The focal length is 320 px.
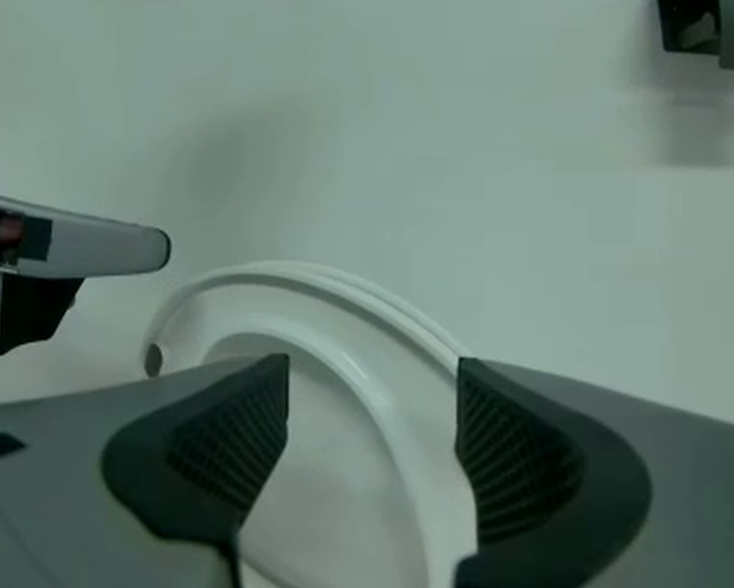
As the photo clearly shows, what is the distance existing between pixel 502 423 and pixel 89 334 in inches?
34.03

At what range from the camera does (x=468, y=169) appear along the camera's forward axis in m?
0.385

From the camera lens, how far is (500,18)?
11.03 inches

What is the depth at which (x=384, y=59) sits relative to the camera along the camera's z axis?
13.97 inches

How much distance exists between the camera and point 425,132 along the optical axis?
38.3 centimetres

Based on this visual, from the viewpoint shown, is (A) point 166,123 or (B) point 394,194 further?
(A) point 166,123

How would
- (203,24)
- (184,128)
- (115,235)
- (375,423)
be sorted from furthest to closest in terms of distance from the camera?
(184,128), (203,24), (375,423), (115,235)

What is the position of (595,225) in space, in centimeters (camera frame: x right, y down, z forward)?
(29.1, -7.3, 35.6)

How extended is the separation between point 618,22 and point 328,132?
0.420m

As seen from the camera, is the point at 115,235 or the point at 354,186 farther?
the point at 354,186

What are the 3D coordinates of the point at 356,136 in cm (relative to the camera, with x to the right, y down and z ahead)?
(-1.7, -21.9, 42.0)

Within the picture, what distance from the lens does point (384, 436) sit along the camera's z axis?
0.719 ft

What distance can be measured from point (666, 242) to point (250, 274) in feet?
1.579

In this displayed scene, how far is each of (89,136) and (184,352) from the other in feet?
2.301

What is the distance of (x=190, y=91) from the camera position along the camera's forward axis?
1.619 ft

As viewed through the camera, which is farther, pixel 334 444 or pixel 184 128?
pixel 184 128

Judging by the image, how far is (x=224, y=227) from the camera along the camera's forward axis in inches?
23.35

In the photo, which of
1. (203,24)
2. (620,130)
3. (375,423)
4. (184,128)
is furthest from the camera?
(184,128)

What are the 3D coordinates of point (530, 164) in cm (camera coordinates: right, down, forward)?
(20.6, -15.2, 35.3)

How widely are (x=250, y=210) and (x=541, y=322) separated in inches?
19.93

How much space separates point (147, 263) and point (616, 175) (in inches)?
18.42

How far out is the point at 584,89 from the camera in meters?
0.287

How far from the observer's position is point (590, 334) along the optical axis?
1.380ft
